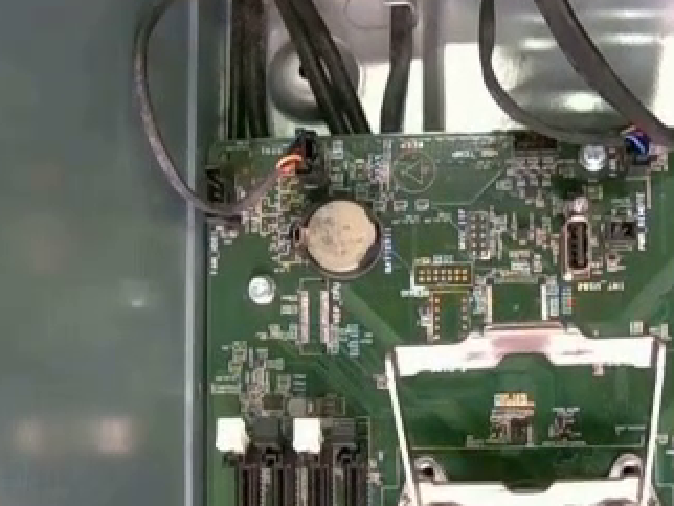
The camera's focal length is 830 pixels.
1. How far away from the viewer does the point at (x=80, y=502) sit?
18.1 cm
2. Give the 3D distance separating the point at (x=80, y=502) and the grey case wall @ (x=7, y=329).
4.4 cm
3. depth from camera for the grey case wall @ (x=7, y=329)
16.1 cm
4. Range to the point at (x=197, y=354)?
24.0 cm
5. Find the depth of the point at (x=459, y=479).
22.3 cm
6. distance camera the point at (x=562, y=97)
24.6 cm
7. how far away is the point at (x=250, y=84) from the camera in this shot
26.7 cm
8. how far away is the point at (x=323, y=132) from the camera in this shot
26.2 cm
